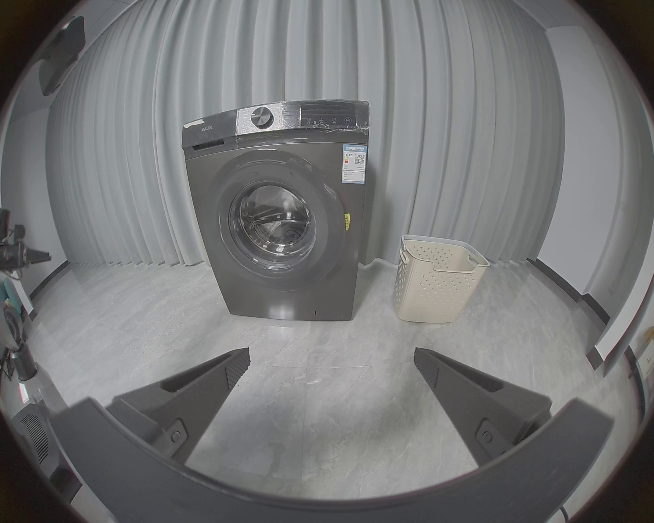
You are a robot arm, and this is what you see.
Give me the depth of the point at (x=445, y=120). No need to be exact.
0.74m.
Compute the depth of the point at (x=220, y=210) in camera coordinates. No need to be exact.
0.52m.
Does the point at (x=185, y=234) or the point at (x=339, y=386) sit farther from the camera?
The point at (x=185, y=234).
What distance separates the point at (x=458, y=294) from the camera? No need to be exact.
0.67m.
